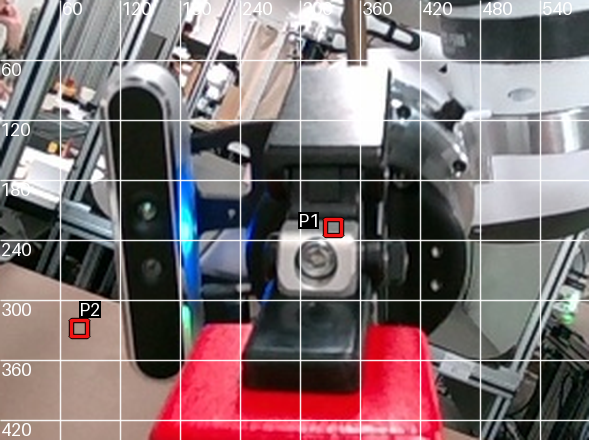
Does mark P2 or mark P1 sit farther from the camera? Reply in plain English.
Seen from the camera, of mark P2 and mark P1 the further one is mark P2.

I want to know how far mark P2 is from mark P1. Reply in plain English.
From mark P2 to mark P1 it is 119 cm.

